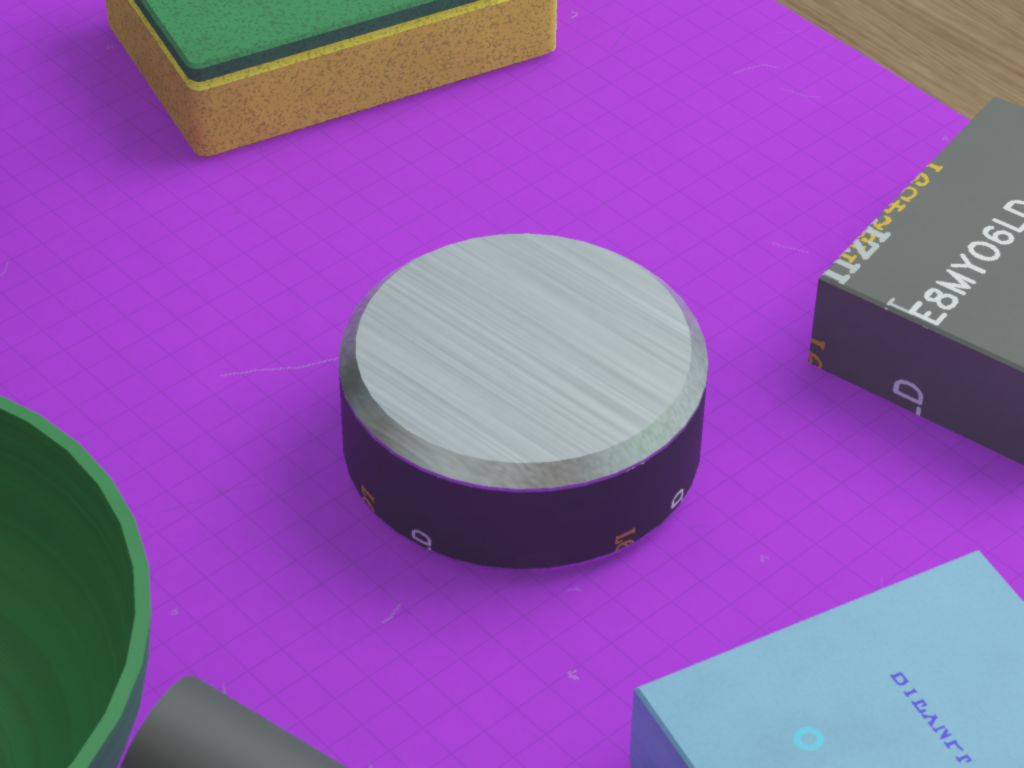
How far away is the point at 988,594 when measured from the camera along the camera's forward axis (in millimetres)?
533

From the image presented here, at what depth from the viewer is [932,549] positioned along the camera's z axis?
0.58 m

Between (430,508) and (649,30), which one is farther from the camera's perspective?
(649,30)

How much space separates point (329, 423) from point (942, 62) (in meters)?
1.20

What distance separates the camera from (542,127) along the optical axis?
0.69m

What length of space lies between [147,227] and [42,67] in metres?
0.08

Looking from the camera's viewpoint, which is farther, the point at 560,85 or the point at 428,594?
the point at 560,85

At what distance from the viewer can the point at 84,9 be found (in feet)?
2.39

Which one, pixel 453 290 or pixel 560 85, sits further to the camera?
pixel 560 85

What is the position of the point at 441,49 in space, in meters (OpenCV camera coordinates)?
(-0.019, -0.092, 0.691)

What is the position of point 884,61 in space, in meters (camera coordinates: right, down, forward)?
(0.257, -0.223, 1.735)

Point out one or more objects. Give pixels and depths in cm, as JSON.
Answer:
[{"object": "can", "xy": [522, 402], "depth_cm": 56.1}]

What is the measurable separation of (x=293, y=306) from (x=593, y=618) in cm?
12.7

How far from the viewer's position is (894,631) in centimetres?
52.6

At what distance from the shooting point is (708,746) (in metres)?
0.50

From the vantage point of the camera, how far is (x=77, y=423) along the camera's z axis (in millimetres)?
605

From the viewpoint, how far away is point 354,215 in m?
0.66

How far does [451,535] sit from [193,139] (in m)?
0.17
